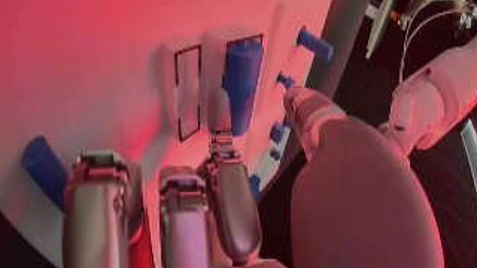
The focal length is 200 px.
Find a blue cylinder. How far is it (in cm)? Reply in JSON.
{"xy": [245, 58], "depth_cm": 12.8}
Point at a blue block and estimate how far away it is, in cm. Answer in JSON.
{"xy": [321, 49], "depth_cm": 21.7}
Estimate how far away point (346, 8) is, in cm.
36.7
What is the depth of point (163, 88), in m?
0.117
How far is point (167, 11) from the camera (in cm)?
9.4
